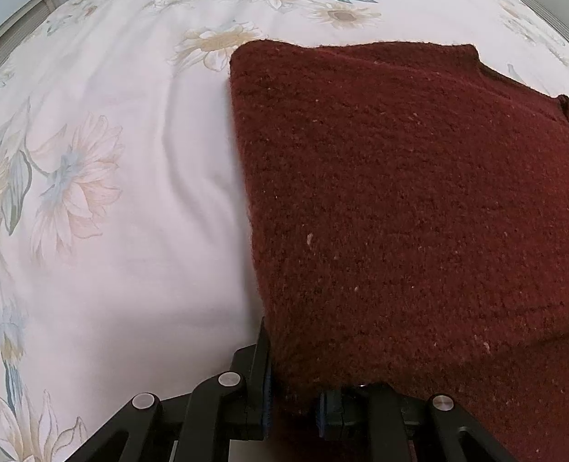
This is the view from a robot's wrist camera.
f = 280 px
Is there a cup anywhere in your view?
No, there's no cup.
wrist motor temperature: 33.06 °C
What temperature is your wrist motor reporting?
My wrist motor is reporting 33.06 °C.
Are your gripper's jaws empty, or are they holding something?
They appear to be holding a fold of the dark red fabric.
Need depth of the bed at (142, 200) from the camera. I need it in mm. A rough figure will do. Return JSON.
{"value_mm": 120}
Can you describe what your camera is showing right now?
A piece of dark red fabric, probably a garment, lies over a pale cloth printed with soft-coloured flowers. The black jaws of my gripper reach in from the bottom edge and meet the red fabric at its near corner.
